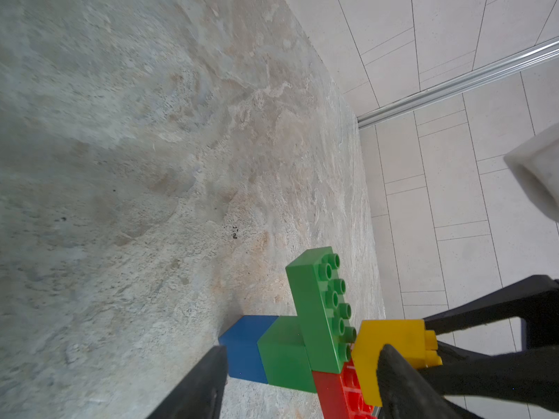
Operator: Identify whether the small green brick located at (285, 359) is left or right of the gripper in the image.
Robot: left
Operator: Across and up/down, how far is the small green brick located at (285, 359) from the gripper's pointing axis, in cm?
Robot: left by 1.0 and down by 5.0
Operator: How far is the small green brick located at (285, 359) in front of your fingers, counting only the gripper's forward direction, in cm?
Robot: 3.1
